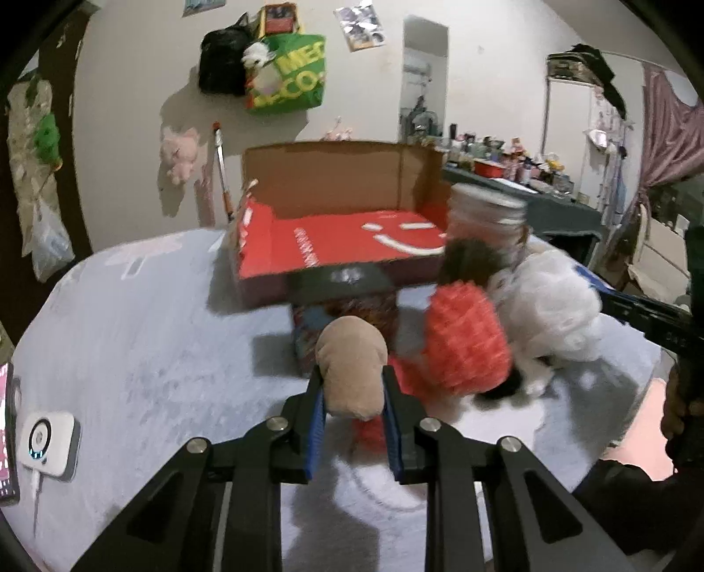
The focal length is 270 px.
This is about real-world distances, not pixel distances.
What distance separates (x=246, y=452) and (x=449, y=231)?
18.4cm

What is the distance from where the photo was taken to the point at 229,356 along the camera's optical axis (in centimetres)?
19.5

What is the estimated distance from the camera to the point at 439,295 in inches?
6.46

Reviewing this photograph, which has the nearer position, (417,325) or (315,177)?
(417,325)

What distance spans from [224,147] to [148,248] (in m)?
0.922

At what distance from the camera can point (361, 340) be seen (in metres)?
0.115

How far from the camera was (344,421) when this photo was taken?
0.158 meters

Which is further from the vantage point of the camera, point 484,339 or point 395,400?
point 484,339

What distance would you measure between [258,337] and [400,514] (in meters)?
0.170

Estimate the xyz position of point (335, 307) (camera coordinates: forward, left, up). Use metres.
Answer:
(0.158, 0.010, -0.001)

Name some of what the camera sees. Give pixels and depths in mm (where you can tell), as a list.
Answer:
- fluffy white plush (546,308): 150 mm
- clear ribbed jar (486,218)
- grey-blue bedspread (132,352): 183 mm
- open red cardboard box (343,238): 381 mm

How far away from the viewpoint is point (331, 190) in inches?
17.63

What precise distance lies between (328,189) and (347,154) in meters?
0.072

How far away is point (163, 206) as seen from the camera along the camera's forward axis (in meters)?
1.023

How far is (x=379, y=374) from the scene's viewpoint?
10.7cm

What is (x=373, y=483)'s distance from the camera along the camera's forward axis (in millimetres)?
126

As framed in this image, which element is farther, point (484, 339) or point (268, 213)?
point (268, 213)

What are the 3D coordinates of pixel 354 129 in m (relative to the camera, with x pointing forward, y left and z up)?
(1.133, -0.010, 0.874)
